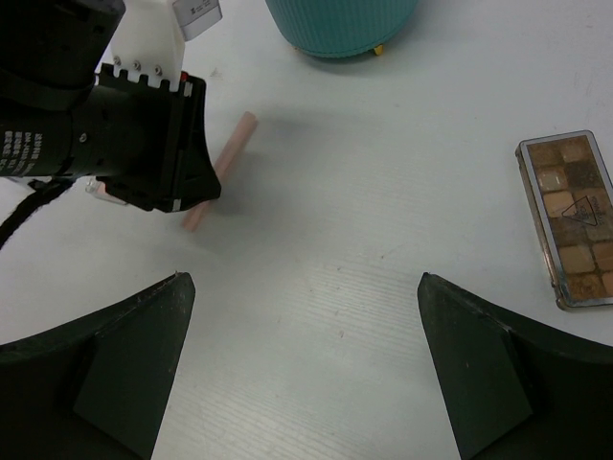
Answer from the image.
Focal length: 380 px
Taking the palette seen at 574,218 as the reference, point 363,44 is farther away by seventy-two millimetres.
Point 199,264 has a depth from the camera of three hundred thirty-nine millimetres.
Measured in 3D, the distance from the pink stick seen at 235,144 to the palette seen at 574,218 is two hundred ninety-two millimetres.
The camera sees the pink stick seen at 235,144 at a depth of three hundred seventy-three millimetres.
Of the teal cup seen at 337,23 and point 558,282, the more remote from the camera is the teal cup seen at 337,23.
